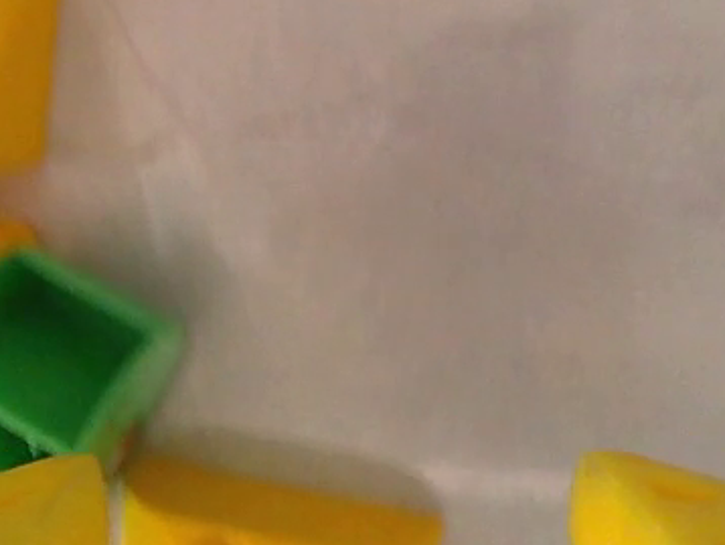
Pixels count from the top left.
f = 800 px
depth reading for pixel x=248, y=236 = 15.0cm.
greater camera distance (pixel x=673, y=543, pixel x=485, y=215) = Pixel x=485, y=215.
dist pixel x=37, y=495 to pixel x=418, y=152 = 8.7cm.
pixel x=79, y=39/pixel x=37, y=495 farther from lens = Pixel x=79, y=39.
